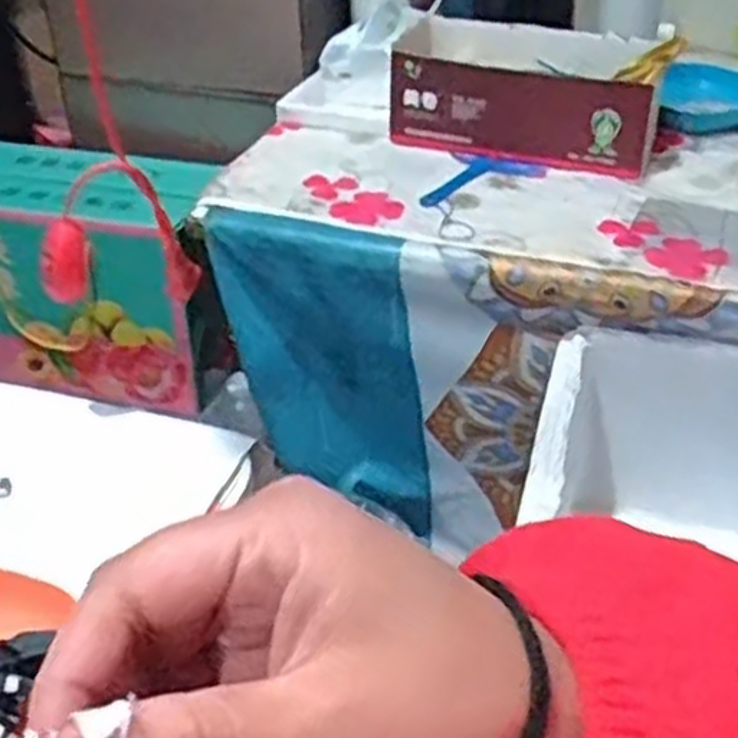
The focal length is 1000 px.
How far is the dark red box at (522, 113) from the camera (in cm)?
98.7
